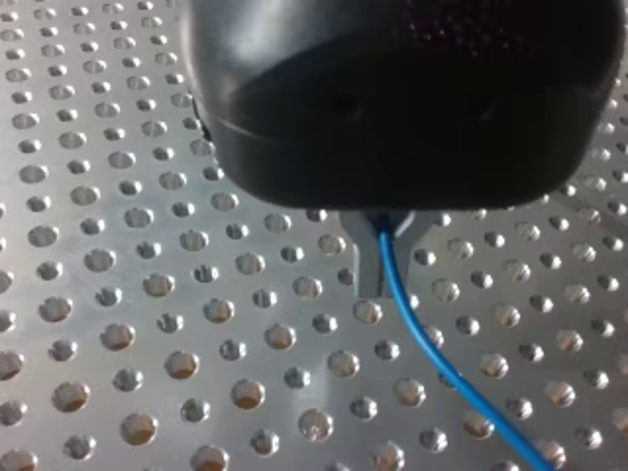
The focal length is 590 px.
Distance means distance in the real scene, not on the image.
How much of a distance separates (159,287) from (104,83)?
0.331 ft

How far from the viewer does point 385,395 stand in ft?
0.542

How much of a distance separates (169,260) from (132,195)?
0.106 ft

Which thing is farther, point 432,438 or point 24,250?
point 24,250

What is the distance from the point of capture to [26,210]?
19.5 centimetres

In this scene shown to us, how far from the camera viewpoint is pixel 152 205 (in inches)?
7.95

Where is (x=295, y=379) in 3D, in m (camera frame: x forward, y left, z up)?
(0.168, 0.005, -0.041)

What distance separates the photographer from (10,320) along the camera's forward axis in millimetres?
169

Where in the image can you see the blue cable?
[434, 358]

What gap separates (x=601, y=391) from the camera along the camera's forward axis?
173mm

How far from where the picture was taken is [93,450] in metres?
0.148

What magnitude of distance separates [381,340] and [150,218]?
86 millimetres

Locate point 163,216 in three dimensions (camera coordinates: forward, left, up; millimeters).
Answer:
(199, 49, 6)

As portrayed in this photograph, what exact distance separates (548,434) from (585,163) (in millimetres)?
124

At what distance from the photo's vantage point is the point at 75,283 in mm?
179

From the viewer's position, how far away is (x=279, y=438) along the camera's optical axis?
154mm

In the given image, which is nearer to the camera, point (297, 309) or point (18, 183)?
point (297, 309)

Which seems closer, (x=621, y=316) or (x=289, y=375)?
(x=289, y=375)
